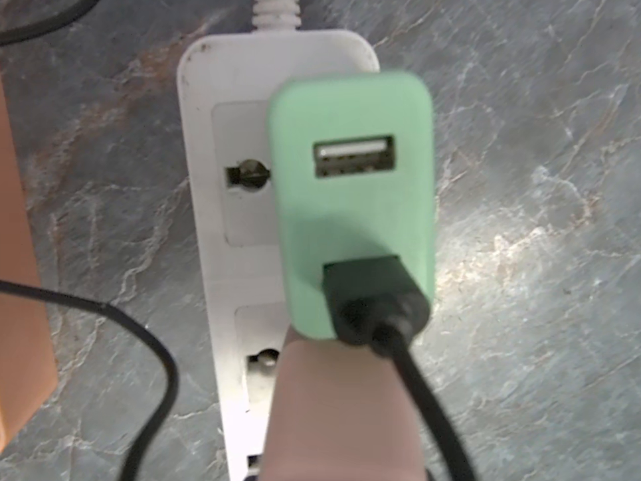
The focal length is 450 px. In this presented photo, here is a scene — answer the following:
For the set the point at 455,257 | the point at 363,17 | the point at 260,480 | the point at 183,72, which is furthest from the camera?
the point at 455,257

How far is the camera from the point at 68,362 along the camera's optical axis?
6.06 inches

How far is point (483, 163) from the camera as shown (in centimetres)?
14.8

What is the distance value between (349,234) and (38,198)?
11.4cm

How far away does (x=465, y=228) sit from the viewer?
15.4 cm

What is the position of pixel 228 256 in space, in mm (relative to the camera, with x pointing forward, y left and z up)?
(117, 24, -4)

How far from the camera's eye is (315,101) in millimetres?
66

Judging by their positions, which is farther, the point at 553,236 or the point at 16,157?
the point at 553,236

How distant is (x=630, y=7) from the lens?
13.8cm

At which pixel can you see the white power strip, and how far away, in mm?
[224,278], 119 mm

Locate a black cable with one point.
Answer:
[368,293]

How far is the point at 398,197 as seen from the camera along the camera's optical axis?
0.225 ft

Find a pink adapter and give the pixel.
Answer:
(335, 437)

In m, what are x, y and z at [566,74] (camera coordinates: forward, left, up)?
(0.142, -0.078, 0.049)

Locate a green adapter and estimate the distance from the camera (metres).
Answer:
[349, 211], 0.069 metres

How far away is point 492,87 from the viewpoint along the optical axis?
141mm

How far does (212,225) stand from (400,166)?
0.204ft

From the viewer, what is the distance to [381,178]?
0.222 ft

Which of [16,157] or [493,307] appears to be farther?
[493,307]

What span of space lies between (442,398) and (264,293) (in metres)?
0.091

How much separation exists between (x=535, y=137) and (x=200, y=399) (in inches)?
5.65
